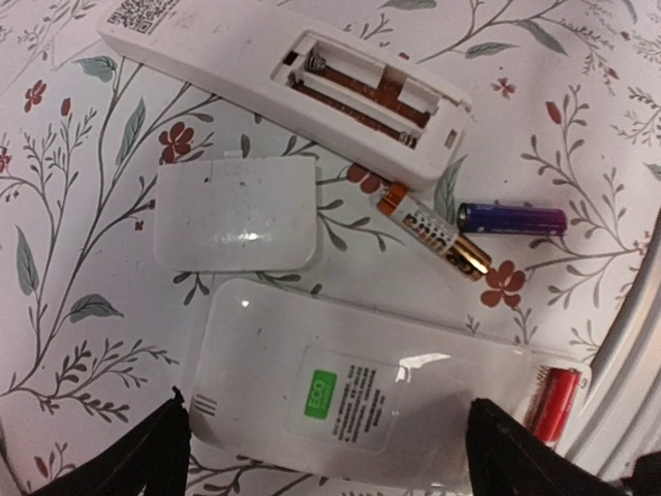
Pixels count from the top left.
[INFO] the point at column 441, row 483 camera range (cm): 9.4
[INFO] the point at column 145, row 69 depth (from camera) (cm): 12.3
[INFO] distance from the point at column 443, row 48 to the point at column 176, row 363 (cm): 16.0
[INFO] estimated 3D distance, the point at column 441, row 483 to the point at column 127, row 130 (cm): 17.3
[INFO] depth to the point at column 453, row 212 (cm): 11.9
[INFO] the point at column 176, row 363 camera range (cm): 11.2
[INFO] the point at column 443, row 48 distance from lens (cm): 12.5
